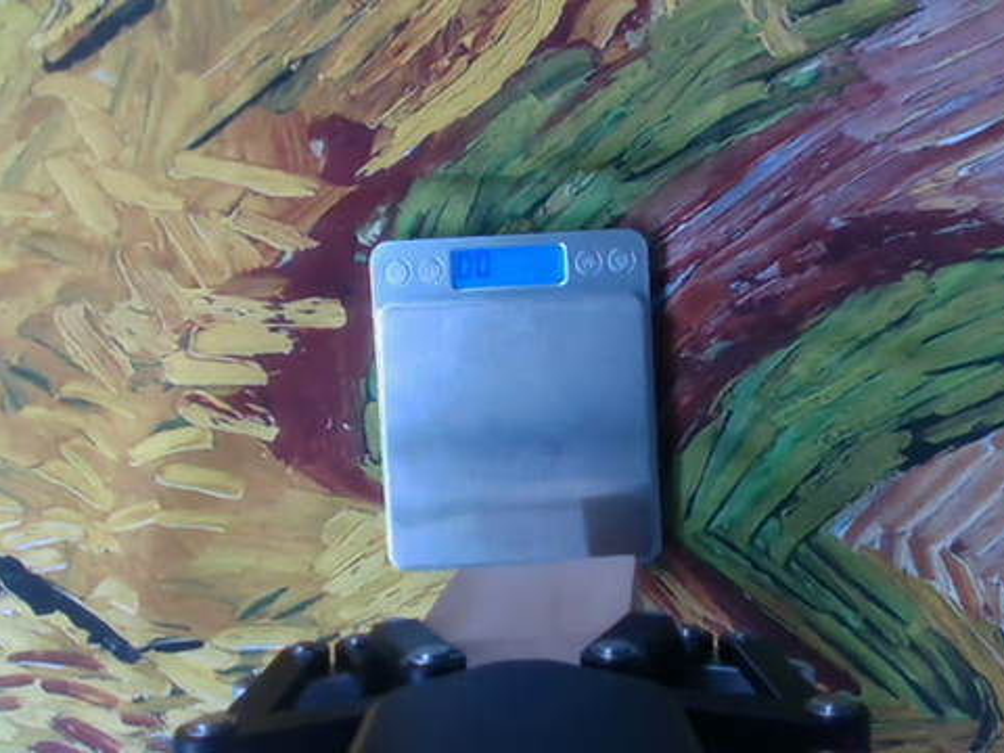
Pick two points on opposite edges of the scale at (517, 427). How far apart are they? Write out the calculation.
True span: about 9.9 cm
Edges: (382, 407), (654, 393)
Span in the image = sqrt((654 - 382)^2 + (407 - 393)^2) = 272 px
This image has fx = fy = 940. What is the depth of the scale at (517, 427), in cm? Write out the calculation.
Depth = focal length * true span / span in the image = 940 * 9.9 / 272 = 34.2 cm
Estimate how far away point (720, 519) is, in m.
0.352
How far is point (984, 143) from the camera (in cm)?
33.9
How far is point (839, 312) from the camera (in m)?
0.343
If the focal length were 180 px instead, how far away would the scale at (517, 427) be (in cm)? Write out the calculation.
Depth = focal length * true span / span in the image = 180 * 9.9 / 272 = 6.6 cm
